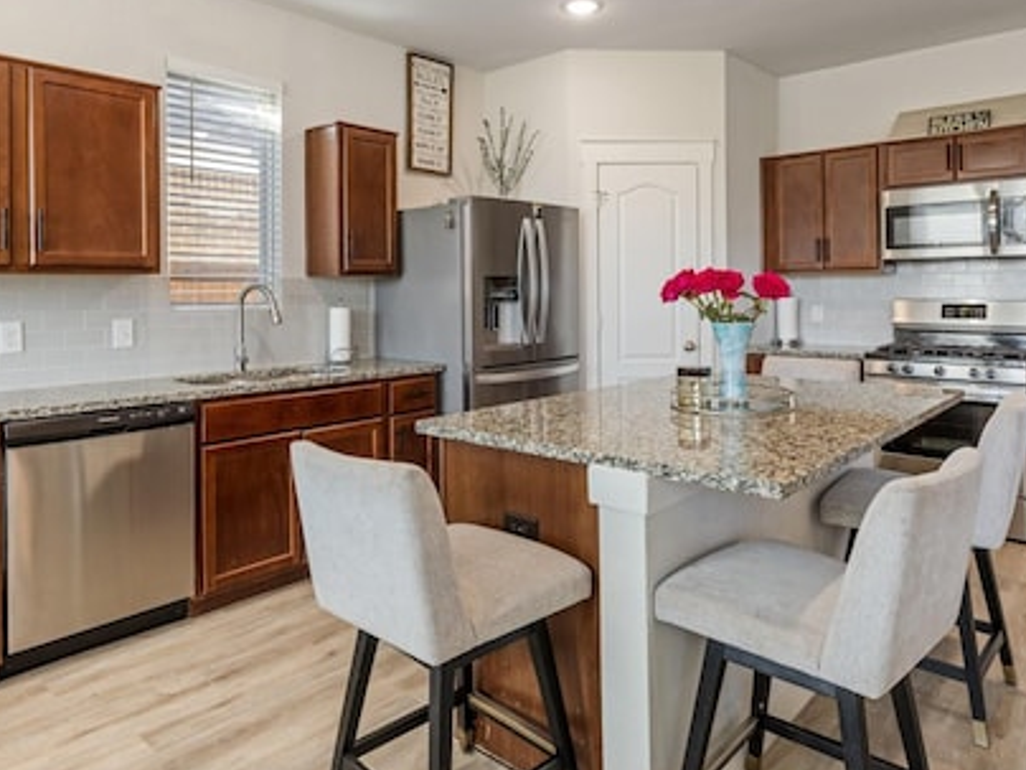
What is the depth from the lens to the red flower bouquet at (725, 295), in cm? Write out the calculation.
Edge pixels: (660, 288), (792, 297)
True size across the line of sight ≈ 39.9 cm
Size in pixels = √((792 - 660)² + (297 - 288)²) = 132 px
Focal length ≈ 760 px
Distance from the camera = focal length · true size / size in pixels = 760 · 39.9 / 132 = 229.7 cm
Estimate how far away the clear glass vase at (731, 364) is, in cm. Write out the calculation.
Edge pixels: (731, 320), (731, 407)
True size across the line of sight ≈ 26.8 cm
Size in pixels = 407 - 320 = 87 px
Distance from the camera = focal length · true size / size in pixels = 760 · 26.8 / 87 = 234.1 cm
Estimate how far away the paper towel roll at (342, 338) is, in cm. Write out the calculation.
Edge pixels: (340, 306), (341, 364)
True size across the line of sight ≈ 30.0 cm
Size in pixels = √((341 - 340)² + (364 - 306)²) = 58 px
Distance from the camera = focal length · true size / size in pixels = 760 · 30.0 / 58 = 393.1 cm
